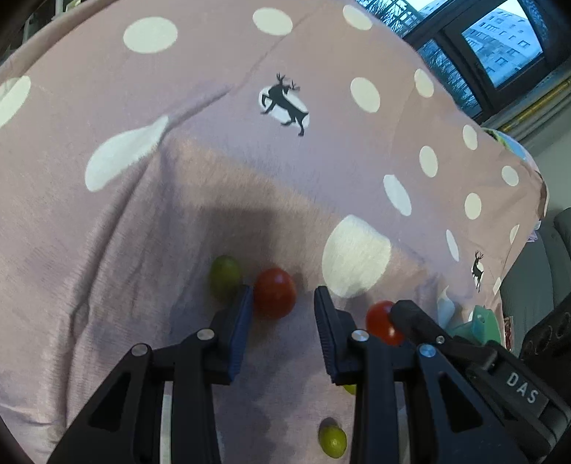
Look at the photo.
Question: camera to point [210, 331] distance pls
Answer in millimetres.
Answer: I'd say 78 mm.

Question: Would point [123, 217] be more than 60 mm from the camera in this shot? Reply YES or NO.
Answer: YES

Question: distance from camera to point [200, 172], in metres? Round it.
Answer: That's 0.12 m.

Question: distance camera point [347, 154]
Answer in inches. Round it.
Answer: I'd say 10 in.

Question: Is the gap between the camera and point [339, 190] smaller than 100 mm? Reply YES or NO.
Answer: NO

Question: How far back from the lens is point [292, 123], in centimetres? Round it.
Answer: Its depth is about 22 cm.

